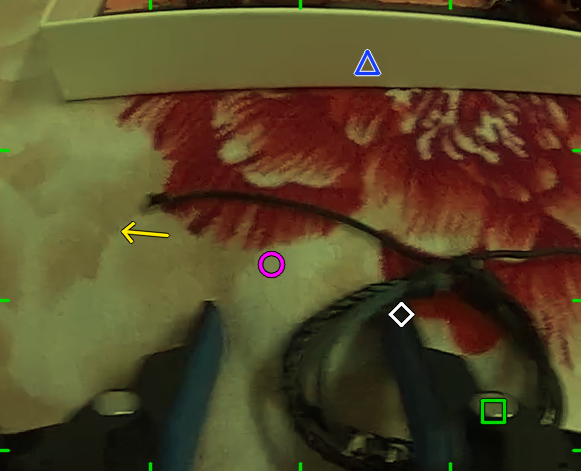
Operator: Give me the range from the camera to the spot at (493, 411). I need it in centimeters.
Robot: Roughly 7.6 cm
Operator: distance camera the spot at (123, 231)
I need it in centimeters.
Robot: Roughly 14.0 cm
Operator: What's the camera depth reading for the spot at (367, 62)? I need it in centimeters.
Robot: Roughly 16.4 cm
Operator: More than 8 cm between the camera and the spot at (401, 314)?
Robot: Yes
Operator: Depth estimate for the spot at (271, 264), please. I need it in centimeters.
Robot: Roughly 13.7 cm
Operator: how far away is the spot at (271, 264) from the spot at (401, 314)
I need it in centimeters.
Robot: Roughly 4.1 cm
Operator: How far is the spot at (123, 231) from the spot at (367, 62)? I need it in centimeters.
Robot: Roughly 10.2 cm
